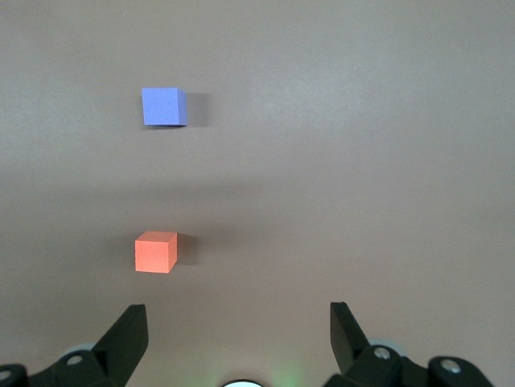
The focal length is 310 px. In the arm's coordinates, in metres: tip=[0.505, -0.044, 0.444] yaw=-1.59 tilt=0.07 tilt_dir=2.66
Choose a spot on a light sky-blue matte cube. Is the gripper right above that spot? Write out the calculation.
Light sky-blue matte cube: at (165, 109)
Spot straight below the gripper: (258, 184)
Error right in the picture ≈ -0.154 m
Error up in the picture ≈ 0.138 m
Picture right, in the arm's axes = (cos(yaw), sin(yaw)) = (cos(-1.59), sin(-1.59)) = (-0.019, -1.000)
Picture up, in the arm's axes = (-sin(yaw), cos(yaw)) = (1.000, -0.019)
Move = error right × picture right + error up × picture up = -0.154 × (-0.019, -1.000) + 0.138 × (1.000, -0.019) = (0.141, 0.151) m
Goal = tip + move = (0.505, -0.044) + (0.141, 0.151) = (0.646, 0.107) m
Length of the move = √(0.141² + 0.151²) = 0.207 m
Lined up (within 0.02 m)? 0.207 ≥ 0.02, so no
